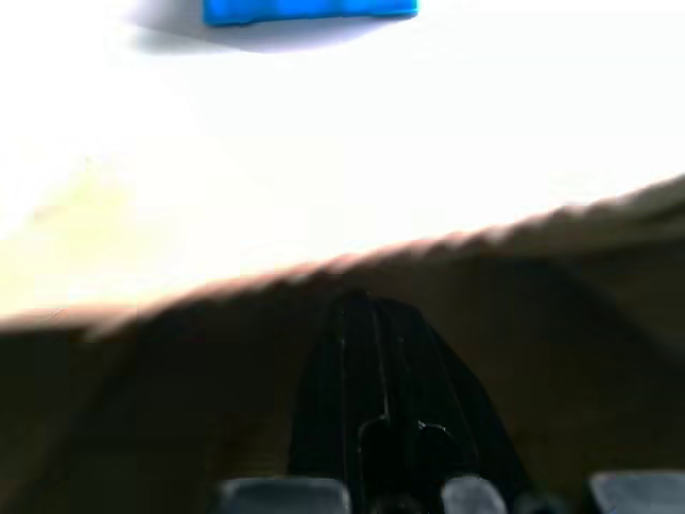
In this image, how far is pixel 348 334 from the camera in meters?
0.076

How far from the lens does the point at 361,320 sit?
7.9cm

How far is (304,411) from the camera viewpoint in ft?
0.205

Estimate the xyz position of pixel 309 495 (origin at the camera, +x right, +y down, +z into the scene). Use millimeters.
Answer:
(-3, 30, 52)

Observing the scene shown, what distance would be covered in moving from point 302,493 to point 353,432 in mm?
11

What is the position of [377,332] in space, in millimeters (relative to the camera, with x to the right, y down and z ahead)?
(7, 14, 76)

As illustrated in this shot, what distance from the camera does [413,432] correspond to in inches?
2.38

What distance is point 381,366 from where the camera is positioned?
0.068m

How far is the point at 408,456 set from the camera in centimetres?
6.0

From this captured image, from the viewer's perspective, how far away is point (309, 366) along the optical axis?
0.231 ft

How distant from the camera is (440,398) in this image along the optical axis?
6.4 cm

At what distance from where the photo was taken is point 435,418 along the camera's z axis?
0.061m

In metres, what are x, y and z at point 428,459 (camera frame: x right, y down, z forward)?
(0.013, 0.028, 0.059)
